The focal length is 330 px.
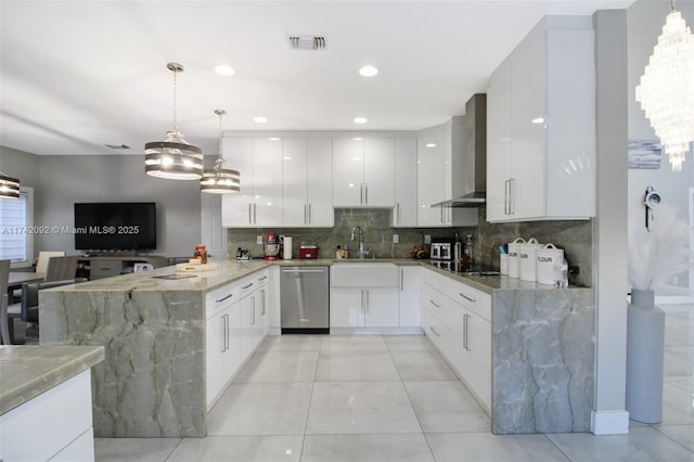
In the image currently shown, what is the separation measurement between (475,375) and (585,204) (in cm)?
137

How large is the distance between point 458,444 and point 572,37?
2.57 meters

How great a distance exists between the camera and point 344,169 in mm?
4281

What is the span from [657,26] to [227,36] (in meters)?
5.37

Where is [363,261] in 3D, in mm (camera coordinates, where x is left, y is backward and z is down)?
(-216, -4180, 397)

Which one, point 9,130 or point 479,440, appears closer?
point 479,440

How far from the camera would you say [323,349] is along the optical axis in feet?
11.5

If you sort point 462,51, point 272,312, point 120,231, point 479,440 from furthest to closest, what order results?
point 120,231 → point 272,312 → point 462,51 → point 479,440

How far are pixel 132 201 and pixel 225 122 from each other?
2.83 meters

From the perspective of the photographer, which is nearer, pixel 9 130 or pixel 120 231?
pixel 9 130

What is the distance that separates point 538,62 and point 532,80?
11 centimetres

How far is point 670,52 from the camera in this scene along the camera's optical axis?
2.70m

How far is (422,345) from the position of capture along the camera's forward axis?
3633 mm

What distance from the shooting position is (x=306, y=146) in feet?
14.0

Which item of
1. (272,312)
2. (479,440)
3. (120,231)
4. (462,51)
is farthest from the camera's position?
(120,231)

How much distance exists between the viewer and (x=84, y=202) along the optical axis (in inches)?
216

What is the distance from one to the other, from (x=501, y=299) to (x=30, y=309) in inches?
150

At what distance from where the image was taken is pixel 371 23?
206cm

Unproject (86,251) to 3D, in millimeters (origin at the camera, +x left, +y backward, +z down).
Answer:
(4337, -5406, 334)

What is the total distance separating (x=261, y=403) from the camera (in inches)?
94.0

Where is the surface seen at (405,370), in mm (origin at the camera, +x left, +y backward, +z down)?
(-529, -2967, 1272)

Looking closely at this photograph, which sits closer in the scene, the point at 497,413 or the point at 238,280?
the point at 497,413

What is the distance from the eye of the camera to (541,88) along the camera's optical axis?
6.70 ft
